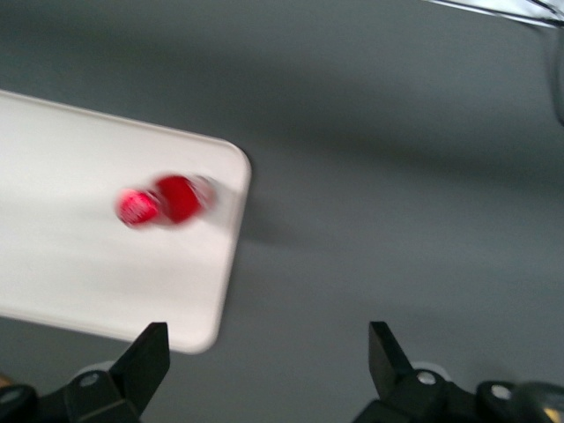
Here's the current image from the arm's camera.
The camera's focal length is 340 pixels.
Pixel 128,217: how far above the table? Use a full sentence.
Relative to the table, the height of pixel 128,217 is 17.3cm.
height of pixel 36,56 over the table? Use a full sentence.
Relative to the table, the height of pixel 36,56 is 0.0cm.
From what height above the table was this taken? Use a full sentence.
The lens's height over the table is 42.4cm.
